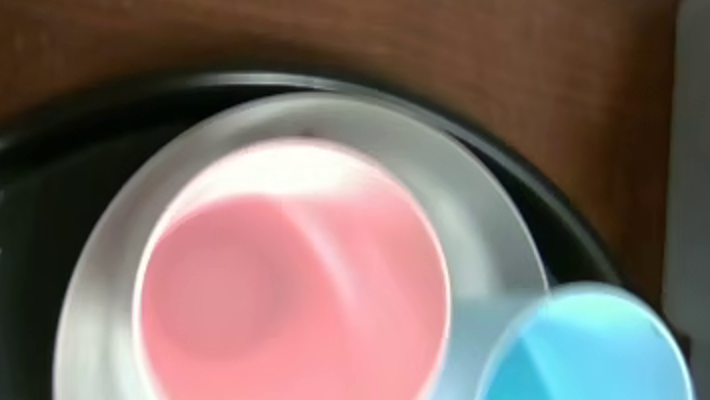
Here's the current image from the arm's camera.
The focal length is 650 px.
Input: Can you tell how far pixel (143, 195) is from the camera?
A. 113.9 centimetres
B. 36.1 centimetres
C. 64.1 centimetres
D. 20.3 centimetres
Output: D.
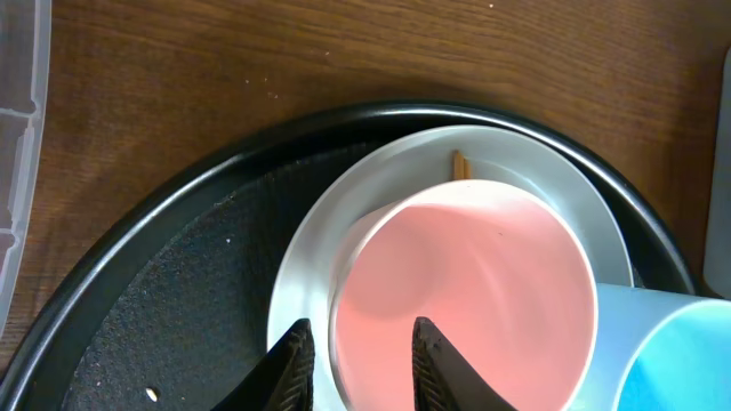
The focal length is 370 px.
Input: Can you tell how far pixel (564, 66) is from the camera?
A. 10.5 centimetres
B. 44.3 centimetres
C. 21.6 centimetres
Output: C.
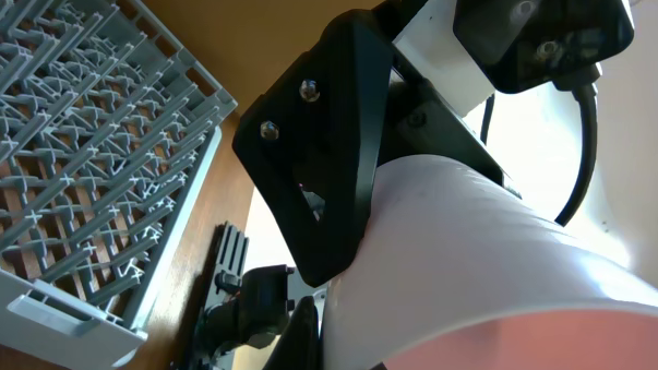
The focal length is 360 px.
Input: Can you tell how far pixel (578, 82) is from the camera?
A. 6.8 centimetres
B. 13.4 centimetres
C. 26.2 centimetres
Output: B.
